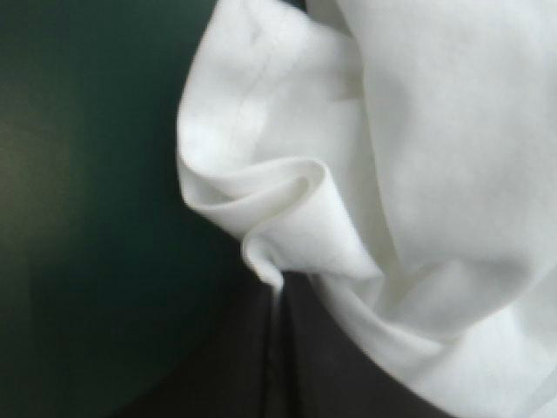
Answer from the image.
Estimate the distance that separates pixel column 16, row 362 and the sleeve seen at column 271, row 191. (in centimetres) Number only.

8.1

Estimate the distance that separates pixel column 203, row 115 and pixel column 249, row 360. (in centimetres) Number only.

5.8

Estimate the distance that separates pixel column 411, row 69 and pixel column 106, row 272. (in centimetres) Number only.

9.4

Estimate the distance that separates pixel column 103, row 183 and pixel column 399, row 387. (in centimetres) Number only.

8.2

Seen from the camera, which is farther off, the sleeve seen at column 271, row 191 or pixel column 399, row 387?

sleeve seen at column 271, row 191

